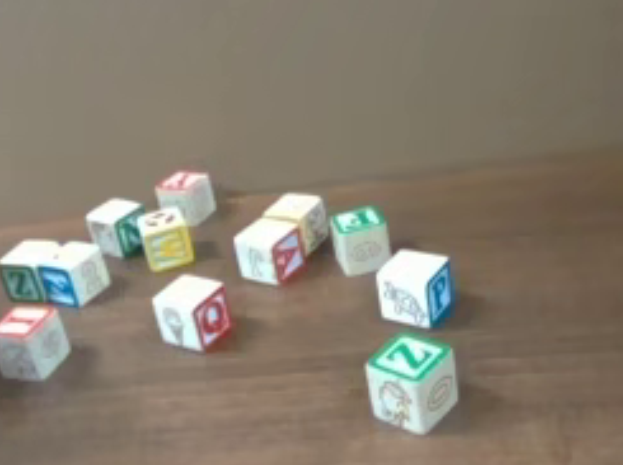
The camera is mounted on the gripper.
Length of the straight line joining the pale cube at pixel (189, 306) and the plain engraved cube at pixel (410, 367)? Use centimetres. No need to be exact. 14 centimetres
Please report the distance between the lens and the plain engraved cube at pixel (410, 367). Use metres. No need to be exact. 0.37 metres
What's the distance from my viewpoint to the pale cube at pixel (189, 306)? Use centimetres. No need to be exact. 46 centimetres
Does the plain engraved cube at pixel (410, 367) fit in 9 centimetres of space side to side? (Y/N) Y
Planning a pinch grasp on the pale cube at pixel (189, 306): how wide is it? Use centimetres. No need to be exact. 4 centimetres
